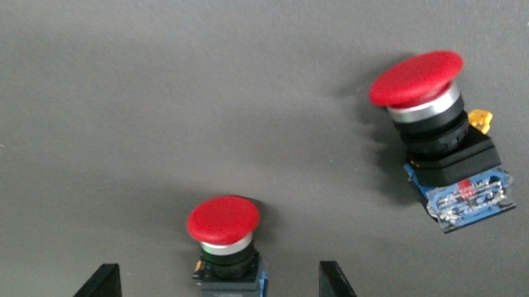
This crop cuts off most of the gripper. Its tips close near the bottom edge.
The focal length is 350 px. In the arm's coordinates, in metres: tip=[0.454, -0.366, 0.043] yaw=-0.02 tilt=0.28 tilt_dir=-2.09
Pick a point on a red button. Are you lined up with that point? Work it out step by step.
Red button: pixel (225, 259)
Where the gripper would land: (229, 257)
Gap right in the image ≈ -0.002 m
Gap up in the image ≈ -0.001 m
Image right, in the arm's axes = (cos(yaw), sin(yaw)) = (cos(-0.02), sin(-0.02)) = (1.000, -0.020)
Image up, in the arm's axes = (-sin(yaw), cos(yaw)) = (0.020, 1.000)
Move = gap right × image right + gap up × image up = -0.002 × (1.000, -0.020) + (-0.001) × (0.020, 1.000) = (-0.002, -0.001) m
New position = tip + move = (0.454, -0.366) + (-0.002, -0.001) = (0.452, -0.367) m
Length of the move = √((-0.002)² + (-0.001)²) = 0.002 m
Lined up (within 0.02 m)? 0.002 < 0.02, so yes
